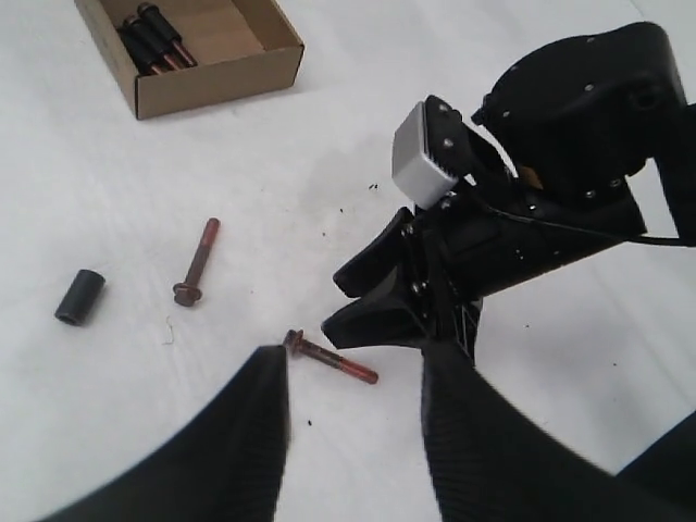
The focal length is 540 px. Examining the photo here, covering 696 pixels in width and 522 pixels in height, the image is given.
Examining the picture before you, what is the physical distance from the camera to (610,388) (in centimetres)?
46.7

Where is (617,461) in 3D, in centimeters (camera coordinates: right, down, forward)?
(21.5, 17.9, 43.4)

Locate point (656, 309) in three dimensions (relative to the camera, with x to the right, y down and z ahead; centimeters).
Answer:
(30.1, 7.0, 53.1)

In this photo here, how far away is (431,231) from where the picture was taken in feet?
0.91

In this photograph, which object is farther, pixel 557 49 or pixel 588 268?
pixel 588 268

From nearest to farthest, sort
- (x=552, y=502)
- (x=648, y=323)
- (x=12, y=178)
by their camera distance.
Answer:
(x=552, y=502) → (x=12, y=178) → (x=648, y=323)

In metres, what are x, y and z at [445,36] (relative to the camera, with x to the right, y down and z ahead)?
(0.114, -0.239, 0.639)

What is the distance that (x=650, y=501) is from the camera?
63 mm

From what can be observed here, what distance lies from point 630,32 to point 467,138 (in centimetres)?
8.2

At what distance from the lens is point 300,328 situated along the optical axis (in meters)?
0.40

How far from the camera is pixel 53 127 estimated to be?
1.377ft

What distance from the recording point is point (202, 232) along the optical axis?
41.6 cm

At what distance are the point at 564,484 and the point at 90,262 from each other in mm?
374

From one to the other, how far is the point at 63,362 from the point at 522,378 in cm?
34.0

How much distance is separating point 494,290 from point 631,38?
13.1cm

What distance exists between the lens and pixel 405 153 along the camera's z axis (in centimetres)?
27.2

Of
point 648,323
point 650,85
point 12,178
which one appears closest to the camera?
point 650,85

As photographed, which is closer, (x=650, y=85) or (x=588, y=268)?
(x=650, y=85)

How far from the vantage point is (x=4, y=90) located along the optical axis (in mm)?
422

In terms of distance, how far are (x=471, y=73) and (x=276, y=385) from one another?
585mm

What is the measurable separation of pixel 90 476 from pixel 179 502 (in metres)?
0.31

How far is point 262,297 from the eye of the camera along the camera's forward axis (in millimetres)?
405

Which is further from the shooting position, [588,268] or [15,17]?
[588,268]
